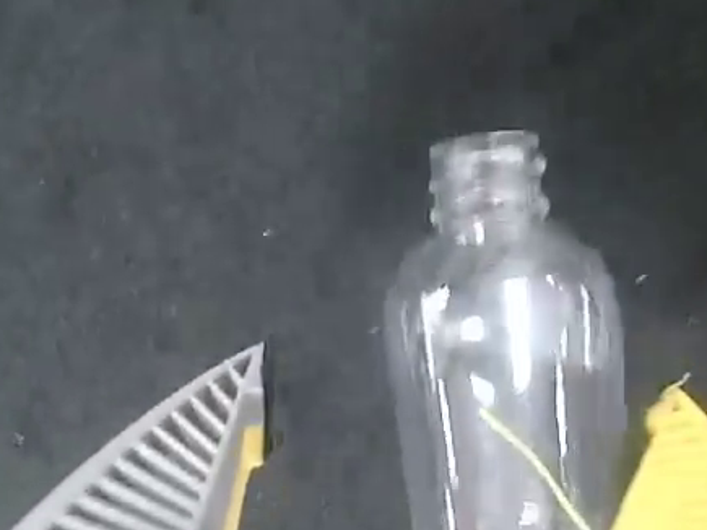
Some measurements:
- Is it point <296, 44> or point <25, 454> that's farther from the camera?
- point <25, 454>
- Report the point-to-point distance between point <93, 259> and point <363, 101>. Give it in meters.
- 0.072 m
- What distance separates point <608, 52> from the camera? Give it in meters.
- 0.137 m
